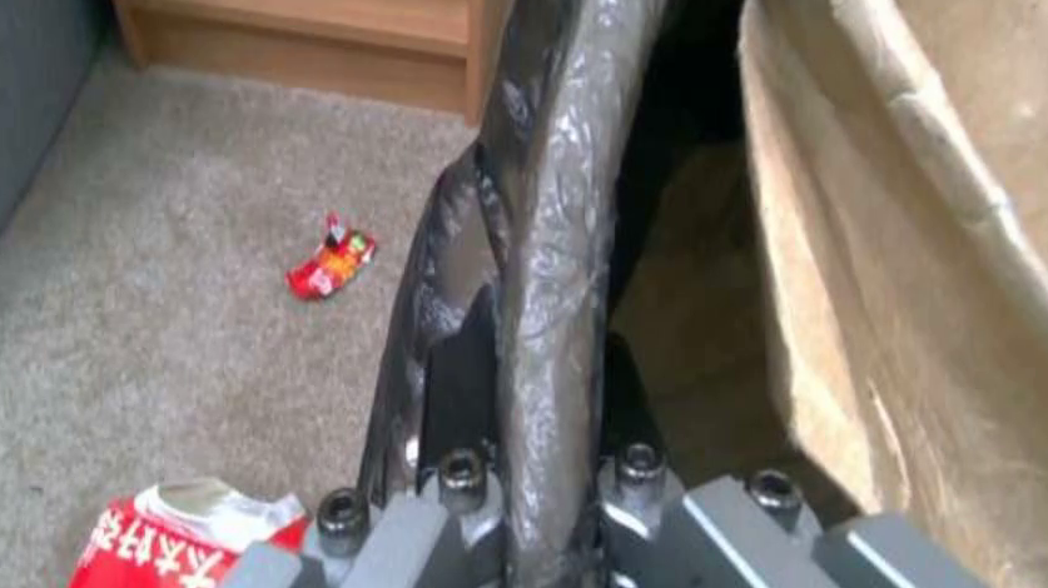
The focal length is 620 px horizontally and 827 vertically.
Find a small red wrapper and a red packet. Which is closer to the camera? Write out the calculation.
Small red wrapper: at (332, 265), depth ≈ 52.6 cm
Red packet: at (172, 573), depth ≈ 37.0 cm
Compare the depths: 37.0 < 52.6
Closer to the camera: red packet
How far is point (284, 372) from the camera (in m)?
0.468
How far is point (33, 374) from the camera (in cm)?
45.5
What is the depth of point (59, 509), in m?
0.403
